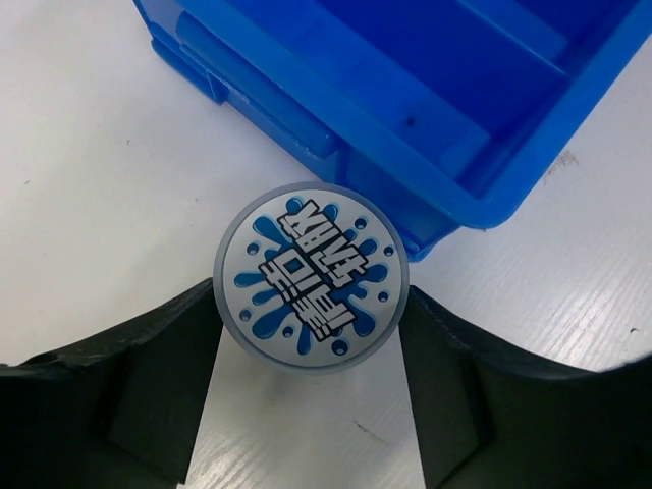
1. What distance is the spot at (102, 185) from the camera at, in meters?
0.203 meters
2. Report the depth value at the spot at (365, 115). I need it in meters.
0.127 meters
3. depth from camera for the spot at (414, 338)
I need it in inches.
4.8 inches
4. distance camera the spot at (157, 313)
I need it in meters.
0.108 meters
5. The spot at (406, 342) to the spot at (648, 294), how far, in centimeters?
16.1 centimeters
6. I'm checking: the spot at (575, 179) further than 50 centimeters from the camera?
nope
